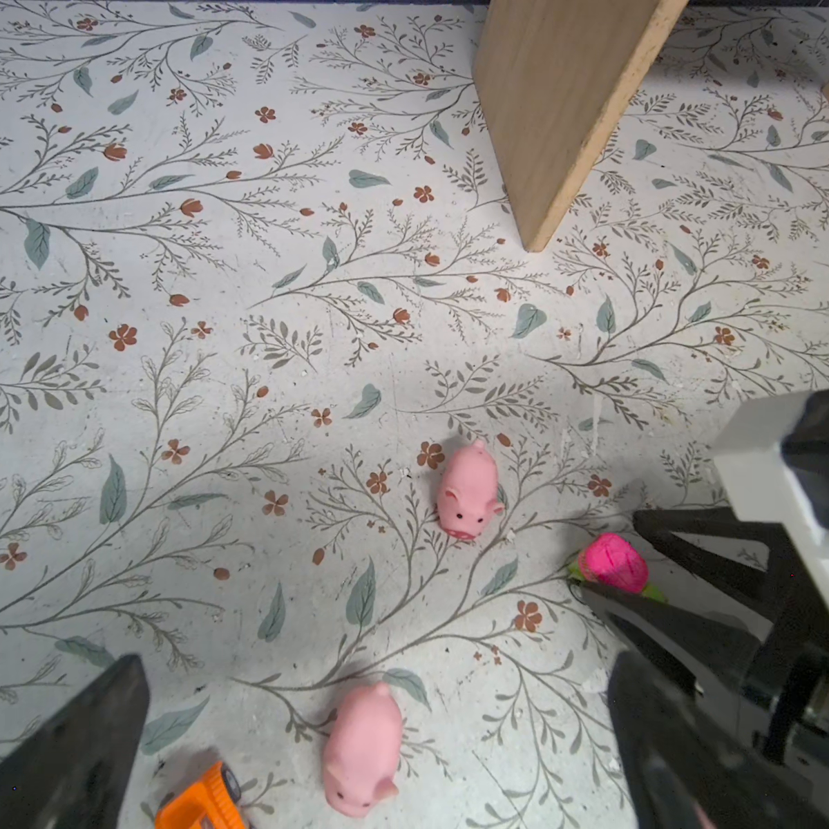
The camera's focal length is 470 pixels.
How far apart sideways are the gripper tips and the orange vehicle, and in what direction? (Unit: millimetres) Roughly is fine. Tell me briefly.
About 66 millimetres left, I think.
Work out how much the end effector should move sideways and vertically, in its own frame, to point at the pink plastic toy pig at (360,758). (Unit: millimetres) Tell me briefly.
Shift 6 millimetres left and 118 millimetres down.
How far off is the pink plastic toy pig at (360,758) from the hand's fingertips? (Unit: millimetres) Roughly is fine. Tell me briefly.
Something like 129 millimetres.
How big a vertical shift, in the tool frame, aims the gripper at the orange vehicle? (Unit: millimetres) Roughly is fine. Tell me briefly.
I'd say 122 millimetres down.
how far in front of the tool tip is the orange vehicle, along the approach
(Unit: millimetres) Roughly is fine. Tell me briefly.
Approx. 42 millimetres.
